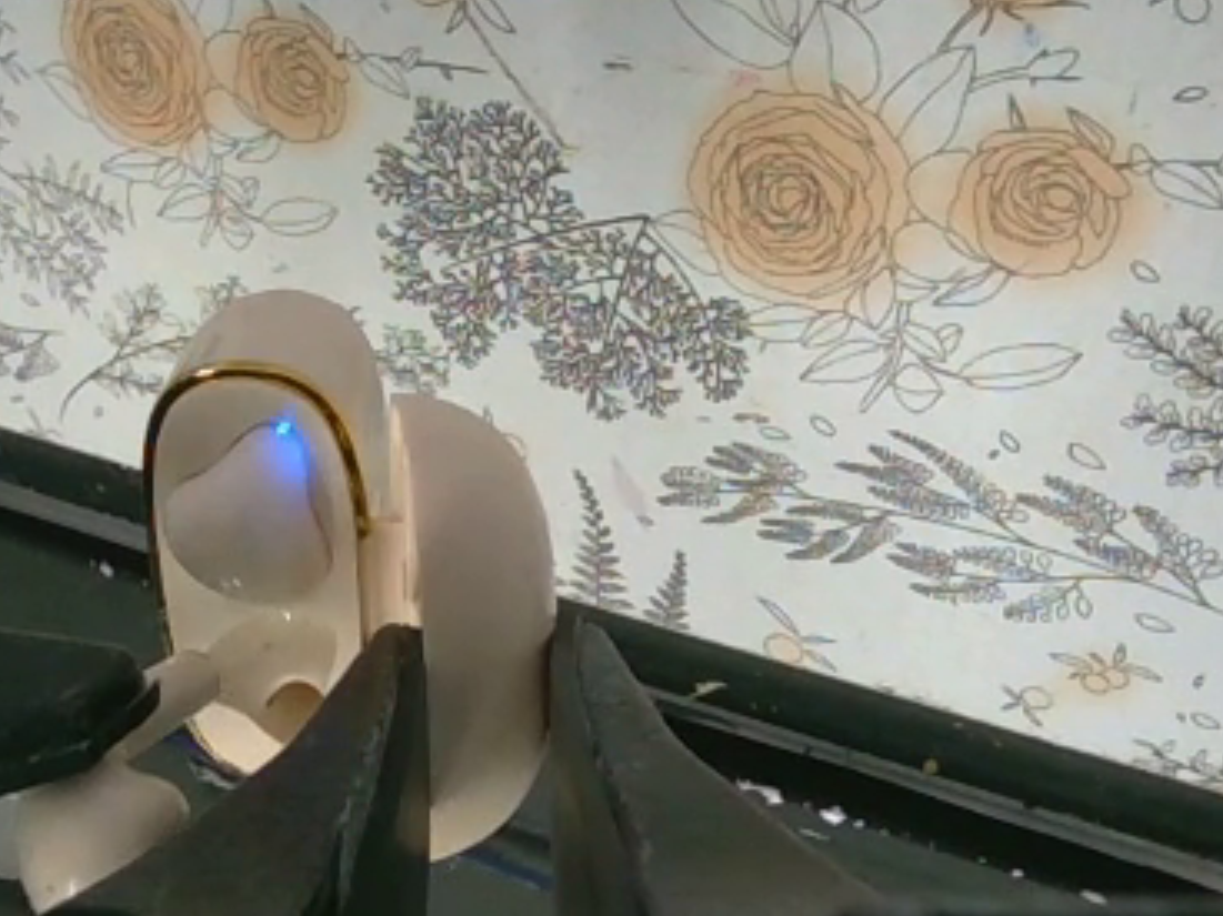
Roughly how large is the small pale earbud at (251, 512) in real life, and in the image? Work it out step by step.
True size ≈ 1.6 cm
Edges: (215, 464), (310, 589)
Size in pixels = √((310 - 215)² + (589 - 464)²) = 157 px
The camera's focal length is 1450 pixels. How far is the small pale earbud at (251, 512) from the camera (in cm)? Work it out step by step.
Depth = focal length × true size / size in pixels = 1450 × 1.6 / 157 = 14.8 cm
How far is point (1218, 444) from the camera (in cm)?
24.2
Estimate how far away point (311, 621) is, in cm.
15.1
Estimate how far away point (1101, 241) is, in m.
0.234
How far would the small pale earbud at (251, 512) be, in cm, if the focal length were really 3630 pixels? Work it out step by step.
Depth = focal length × true size / size in pixels = 3630 × 1.6 / 157 = 37.0 cm
